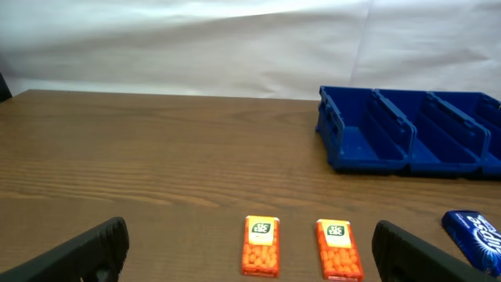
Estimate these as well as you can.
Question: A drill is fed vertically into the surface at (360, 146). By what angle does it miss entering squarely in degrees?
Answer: 1

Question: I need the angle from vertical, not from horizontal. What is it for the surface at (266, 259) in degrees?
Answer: 83

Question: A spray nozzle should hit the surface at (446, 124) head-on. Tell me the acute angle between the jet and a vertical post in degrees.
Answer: 88

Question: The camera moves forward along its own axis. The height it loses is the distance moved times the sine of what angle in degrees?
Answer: 33

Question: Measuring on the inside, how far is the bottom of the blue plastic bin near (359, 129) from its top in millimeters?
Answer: 80

